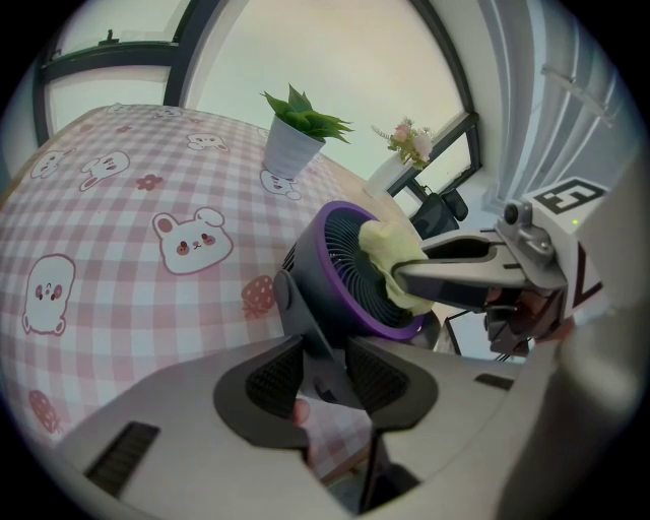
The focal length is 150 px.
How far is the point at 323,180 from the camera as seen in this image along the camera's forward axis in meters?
0.389

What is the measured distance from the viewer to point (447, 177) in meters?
1.410

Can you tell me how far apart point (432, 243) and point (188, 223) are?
0.253 meters

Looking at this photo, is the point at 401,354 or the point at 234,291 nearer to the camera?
the point at 401,354

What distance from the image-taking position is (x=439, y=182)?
57.36 inches

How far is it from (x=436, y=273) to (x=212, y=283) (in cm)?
18.8

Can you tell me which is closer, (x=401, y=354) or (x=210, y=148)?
(x=401, y=354)

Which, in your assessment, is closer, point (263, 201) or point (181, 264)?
point (181, 264)

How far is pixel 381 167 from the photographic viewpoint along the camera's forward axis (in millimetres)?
511

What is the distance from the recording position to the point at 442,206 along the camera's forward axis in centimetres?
122.2

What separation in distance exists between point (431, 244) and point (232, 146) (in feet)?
1.251

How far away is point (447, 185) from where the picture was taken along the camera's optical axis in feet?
5.082

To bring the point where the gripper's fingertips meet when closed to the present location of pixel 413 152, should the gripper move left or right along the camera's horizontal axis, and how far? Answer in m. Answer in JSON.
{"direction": "right", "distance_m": 0.285}

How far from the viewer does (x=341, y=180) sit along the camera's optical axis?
48.0 centimetres

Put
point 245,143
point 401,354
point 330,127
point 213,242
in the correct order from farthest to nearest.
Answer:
1. point 245,143
2. point 330,127
3. point 213,242
4. point 401,354

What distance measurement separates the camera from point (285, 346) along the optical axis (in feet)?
0.264

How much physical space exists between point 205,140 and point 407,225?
33.04 inches

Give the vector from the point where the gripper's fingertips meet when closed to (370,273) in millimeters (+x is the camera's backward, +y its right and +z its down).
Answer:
(-31, 35, -40)

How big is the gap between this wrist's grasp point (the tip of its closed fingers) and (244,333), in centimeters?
8.0

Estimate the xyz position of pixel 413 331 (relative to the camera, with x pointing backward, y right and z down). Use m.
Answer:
(-0.117, 0.079, 0.063)

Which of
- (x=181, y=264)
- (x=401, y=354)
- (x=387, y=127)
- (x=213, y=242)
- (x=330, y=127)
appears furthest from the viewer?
(x=387, y=127)

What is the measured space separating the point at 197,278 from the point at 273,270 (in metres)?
0.078

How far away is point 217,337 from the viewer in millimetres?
104

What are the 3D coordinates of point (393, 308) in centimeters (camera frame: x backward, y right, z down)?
(-14.1, 6.8, 4.8)

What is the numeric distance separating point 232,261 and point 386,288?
0.158 metres

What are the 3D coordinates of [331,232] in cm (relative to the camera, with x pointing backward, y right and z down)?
(-13.5, 0.6, -2.5)

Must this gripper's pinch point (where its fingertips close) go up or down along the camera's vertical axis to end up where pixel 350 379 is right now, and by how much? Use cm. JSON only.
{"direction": "down", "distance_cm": 2.5}
